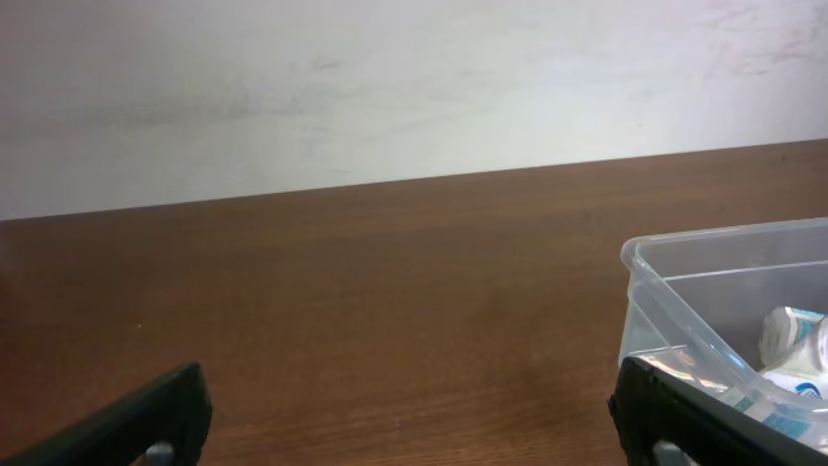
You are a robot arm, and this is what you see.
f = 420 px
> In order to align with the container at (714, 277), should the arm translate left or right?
Right.
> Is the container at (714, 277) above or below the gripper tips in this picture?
Above.
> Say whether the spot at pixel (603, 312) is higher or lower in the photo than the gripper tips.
Higher.
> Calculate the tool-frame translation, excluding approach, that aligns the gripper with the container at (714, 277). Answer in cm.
20.3 cm to the right, 7.9 cm down.
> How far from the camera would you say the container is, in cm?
28.2 cm.
